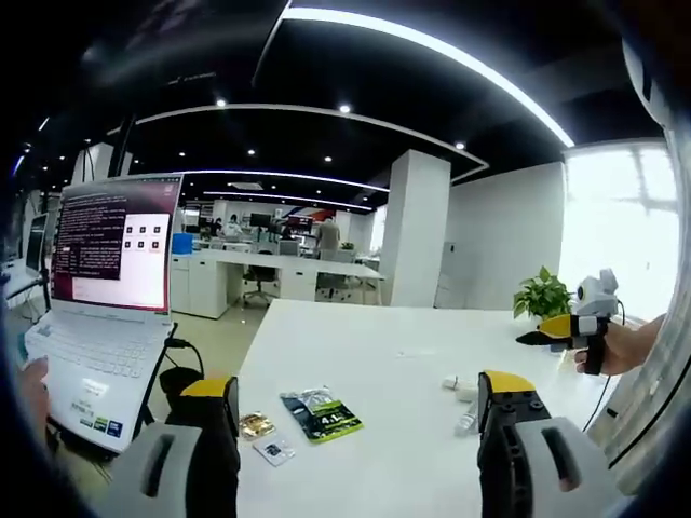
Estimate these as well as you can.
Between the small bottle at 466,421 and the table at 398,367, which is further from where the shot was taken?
table
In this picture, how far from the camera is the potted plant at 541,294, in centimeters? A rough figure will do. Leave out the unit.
86
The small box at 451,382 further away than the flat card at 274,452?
yep
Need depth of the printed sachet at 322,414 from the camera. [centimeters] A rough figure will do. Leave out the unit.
39
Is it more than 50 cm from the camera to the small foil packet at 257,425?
nope
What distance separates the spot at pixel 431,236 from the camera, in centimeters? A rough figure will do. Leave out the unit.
299
